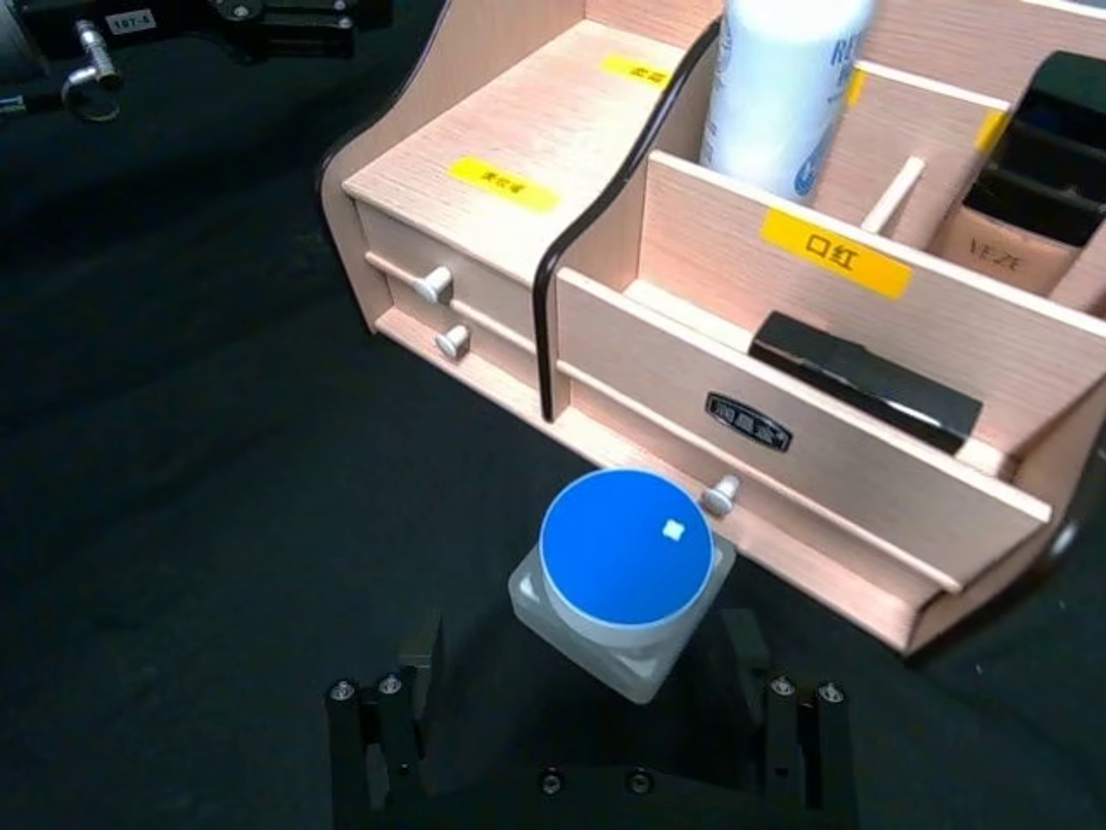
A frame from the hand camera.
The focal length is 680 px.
<question>Check whether the width of the blue lid located at (628,545) is under 5 in. (Y/N)</question>
<answer>Y</answer>
<question>I want to know how far the blue lid located at (628,545) is from the small drawer knob located at (455,341). Answer in inches.</question>
<answer>5.3 in</answer>
<question>please estimate depth for the blue lid located at (628,545)
Answer in inches.</question>
<answer>8.3 in</answer>
